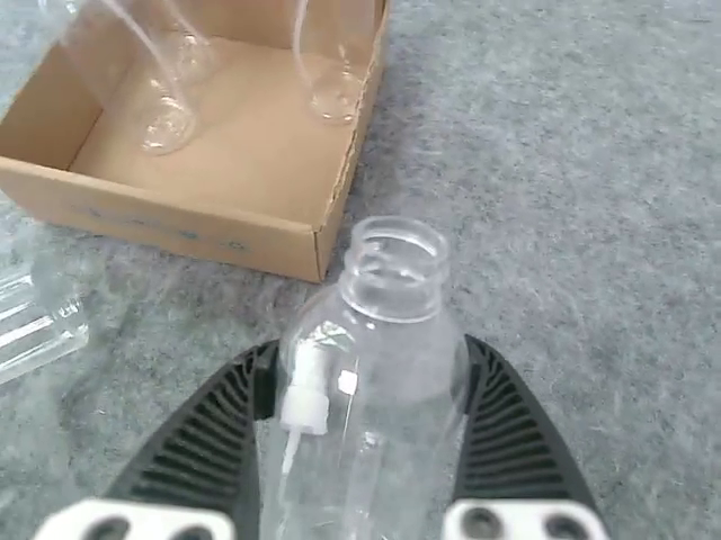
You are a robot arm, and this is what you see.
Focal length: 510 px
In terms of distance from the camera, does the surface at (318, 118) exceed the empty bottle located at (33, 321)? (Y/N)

Y

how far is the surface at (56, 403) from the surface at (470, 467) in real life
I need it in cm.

approximately 21.0 cm

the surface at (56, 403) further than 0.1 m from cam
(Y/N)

Y

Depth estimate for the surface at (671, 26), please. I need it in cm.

approximately 35.0 cm

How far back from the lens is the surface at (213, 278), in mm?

approximately 258 mm

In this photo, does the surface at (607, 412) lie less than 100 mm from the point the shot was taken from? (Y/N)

N

